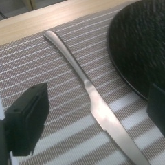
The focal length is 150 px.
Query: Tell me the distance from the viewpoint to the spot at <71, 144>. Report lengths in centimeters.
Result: 14.8 cm
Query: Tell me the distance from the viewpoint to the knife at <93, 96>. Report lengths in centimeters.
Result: 17.3 cm
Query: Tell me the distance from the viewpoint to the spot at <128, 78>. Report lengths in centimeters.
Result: 16.1 cm
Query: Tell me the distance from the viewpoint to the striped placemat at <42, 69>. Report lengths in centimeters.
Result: 19.5 cm
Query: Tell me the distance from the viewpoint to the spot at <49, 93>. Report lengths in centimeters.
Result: 17.7 cm
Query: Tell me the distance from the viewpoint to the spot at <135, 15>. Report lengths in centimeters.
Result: 22.3 cm
